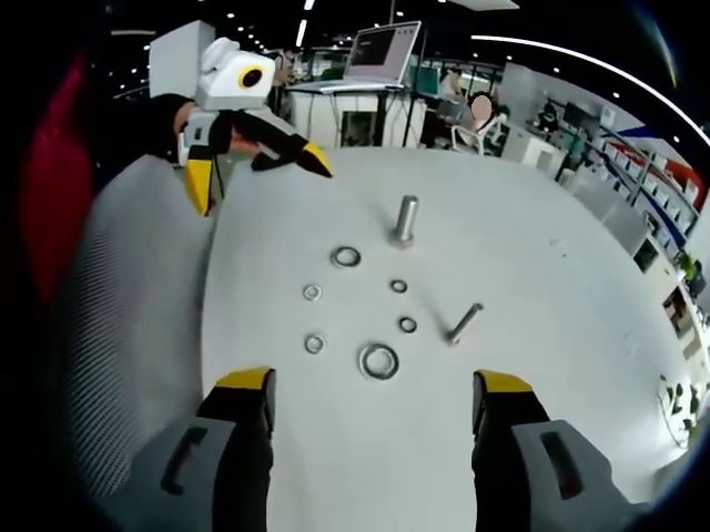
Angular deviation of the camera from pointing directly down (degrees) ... 44
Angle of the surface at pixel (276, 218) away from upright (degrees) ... 90
